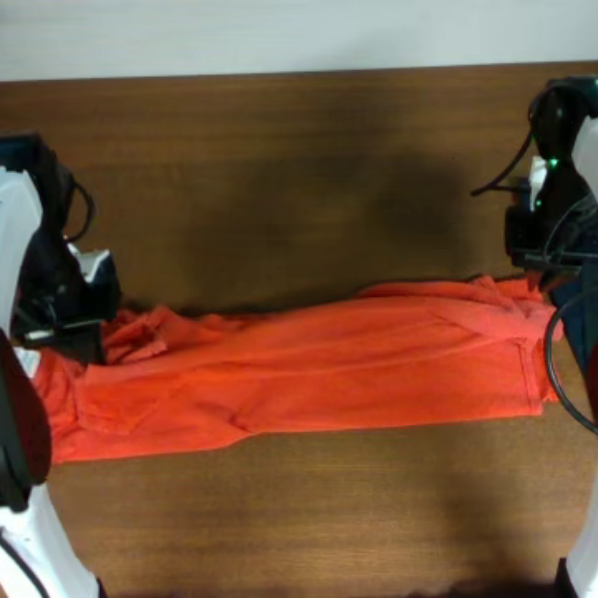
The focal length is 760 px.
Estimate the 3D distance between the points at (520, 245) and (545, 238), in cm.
2.6
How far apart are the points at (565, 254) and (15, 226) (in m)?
0.532
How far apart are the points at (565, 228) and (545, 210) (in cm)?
2.7
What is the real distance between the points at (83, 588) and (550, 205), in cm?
56.6
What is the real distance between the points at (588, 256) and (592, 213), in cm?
5.2
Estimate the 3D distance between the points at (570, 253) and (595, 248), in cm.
2.8
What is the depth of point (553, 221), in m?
0.762
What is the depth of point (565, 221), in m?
0.755
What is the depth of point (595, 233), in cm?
80.0
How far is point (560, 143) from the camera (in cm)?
68.8
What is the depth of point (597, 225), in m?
0.808
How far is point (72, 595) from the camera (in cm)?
64.2
